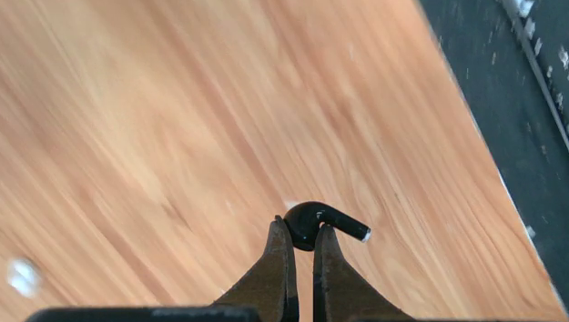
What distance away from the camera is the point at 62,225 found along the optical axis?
0.319m

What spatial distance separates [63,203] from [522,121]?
0.318 meters

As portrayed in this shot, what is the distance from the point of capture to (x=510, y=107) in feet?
0.654

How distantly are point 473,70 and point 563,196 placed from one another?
0.289 feet

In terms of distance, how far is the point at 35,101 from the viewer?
28.0cm

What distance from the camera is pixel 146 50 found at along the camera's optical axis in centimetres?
24.3

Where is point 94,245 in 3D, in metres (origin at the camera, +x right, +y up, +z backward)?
(-0.150, -0.067, -0.318)

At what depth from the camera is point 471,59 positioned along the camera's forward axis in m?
0.197

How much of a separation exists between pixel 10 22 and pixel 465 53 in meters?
0.272

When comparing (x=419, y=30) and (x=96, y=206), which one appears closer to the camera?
(x=419, y=30)

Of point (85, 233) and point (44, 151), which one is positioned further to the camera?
point (85, 233)

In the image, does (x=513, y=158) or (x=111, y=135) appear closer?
(x=513, y=158)

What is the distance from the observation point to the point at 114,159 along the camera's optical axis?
0.280 metres

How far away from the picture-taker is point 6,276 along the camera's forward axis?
1.193 ft

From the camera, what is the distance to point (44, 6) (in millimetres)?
251

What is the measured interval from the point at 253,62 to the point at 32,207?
22.4cm

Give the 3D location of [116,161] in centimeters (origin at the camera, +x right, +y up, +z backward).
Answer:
(-11.6, -0.1, -28.0)

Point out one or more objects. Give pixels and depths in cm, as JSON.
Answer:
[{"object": "glossy black plastic earbud", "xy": [319, 220], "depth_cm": 14.2}]
